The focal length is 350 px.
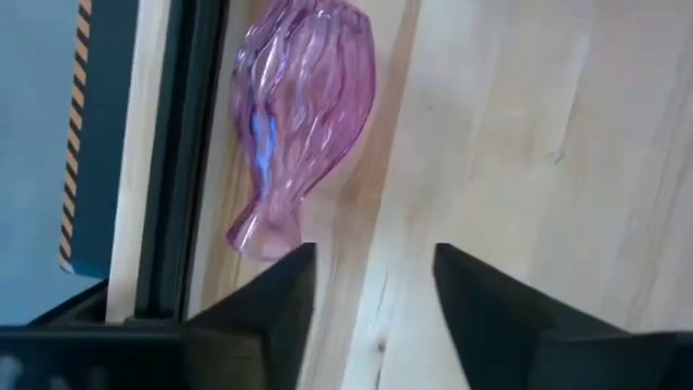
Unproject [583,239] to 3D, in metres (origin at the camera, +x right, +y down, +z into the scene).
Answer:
(0.128, 0.023, 0.190)

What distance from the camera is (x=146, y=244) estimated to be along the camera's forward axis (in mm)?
178

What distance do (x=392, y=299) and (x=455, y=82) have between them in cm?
12.1

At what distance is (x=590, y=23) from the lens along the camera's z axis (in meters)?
0.176

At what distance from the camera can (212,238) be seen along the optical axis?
19.1cm

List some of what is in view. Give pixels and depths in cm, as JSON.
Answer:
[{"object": "pale pink vase", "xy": [305, 108], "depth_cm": 13.0}]

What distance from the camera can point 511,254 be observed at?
0.628ft

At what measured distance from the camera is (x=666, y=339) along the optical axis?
0.039 metres

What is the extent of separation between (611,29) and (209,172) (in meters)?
0.220

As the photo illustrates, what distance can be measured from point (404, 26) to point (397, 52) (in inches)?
0.52

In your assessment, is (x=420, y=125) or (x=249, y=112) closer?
(x=249, y=112)

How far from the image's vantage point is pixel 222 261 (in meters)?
0.192

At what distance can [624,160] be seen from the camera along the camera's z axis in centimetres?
18.5

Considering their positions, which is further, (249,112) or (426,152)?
(426,152)

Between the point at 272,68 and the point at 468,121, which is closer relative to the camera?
the point at 272,68

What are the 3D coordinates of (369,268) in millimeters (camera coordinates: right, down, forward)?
(12, 39, 193)

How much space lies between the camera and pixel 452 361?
0.653 ft

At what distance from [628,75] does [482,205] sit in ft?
0.327
